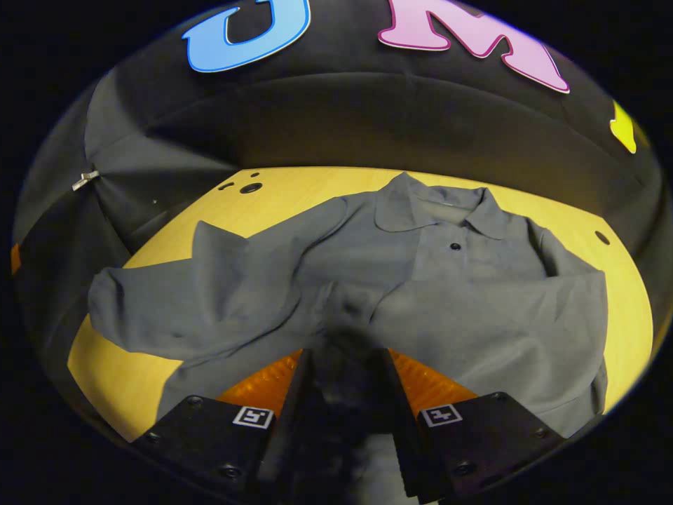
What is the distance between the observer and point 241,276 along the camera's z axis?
237mm

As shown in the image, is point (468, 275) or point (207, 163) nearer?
point (468, 275)

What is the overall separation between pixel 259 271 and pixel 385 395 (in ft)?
0.645

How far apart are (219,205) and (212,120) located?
26.5 cm

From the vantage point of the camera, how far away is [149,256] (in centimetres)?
32.0

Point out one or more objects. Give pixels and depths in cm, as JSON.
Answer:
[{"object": "shirt", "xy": [451, 280], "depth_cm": 22.1}]

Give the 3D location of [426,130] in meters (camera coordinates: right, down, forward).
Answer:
(0.178, -0.280, 0.363)

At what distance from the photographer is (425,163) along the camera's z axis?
0.446 m

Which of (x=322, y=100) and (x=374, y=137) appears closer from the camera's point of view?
(x=322, y=100)

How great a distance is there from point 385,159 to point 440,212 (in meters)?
0.226

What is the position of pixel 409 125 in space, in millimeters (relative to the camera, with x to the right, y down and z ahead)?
(143, -288, 364)

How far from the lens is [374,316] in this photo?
7.41 inches

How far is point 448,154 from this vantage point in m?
0.402

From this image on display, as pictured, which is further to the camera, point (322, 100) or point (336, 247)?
point (322, 100)

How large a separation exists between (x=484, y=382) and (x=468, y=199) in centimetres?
34.0

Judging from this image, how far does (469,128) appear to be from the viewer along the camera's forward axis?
324 millimetres

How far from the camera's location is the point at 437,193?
36.7cm

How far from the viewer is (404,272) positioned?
9.49 inches
